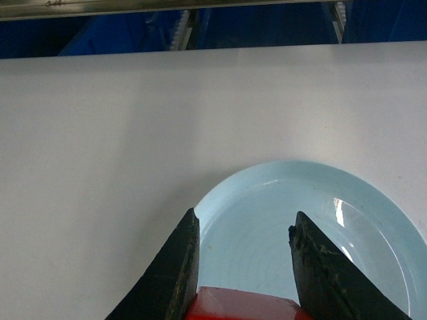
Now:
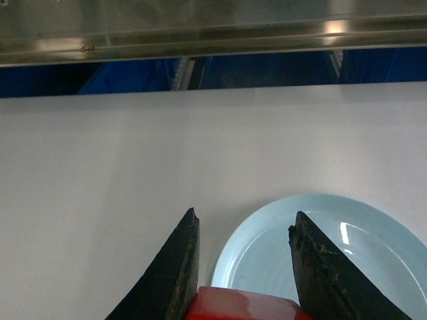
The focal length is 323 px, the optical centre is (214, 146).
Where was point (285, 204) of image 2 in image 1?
[260, 171]
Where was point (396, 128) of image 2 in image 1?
[389, 91]
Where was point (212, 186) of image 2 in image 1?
[185, 151]
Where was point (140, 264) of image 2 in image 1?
[103, 233]
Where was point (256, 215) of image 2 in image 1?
[228, 183]
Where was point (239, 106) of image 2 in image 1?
[220, 67]
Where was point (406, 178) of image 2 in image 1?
[395, 146]
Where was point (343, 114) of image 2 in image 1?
[332, 76]
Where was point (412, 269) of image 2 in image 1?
[392, 242]
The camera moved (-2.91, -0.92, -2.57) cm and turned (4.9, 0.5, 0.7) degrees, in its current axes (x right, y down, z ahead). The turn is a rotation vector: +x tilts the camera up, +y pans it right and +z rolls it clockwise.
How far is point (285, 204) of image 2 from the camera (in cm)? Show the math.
In image 1: (260, 171)
Lens distortion: small
Corrected for the turn = (260, 171) rotated by (-4.9, -0.5, -0.7) degrees = (258, 198)
Disparity in x = 258 - 285 = -27 px
Pixels from centre = 258 - 214 = 44 px
Depth = (focal length * move right - pixels from centre * move ahead) / disparity = (323 * (-2.91) - 44 * (-2.57)) / (-27) = (-939.93 - (-113.08)) / (-27) = -826.85 / (-27) = 30.6 cm
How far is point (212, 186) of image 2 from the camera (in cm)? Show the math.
In image 1: (185, 151)
Lens distortion: small
Corrected for the turn = (185, 151) rotated by (-4.9, -0.5, -0.7) degrees = (182, 179)
Disparity in x = 182 - 212 = -30 px
Pixels from centre = 182 - 214 = -32 px
Depth = (focal length * move right - pixels from centre * move ahead) / disparity = (323 * (-2.91) - (-32) * (-2.57)) / (-30) = (-939.93 - 82.24) / (-30) = -1022.17 / (-30) = 34.1 cm
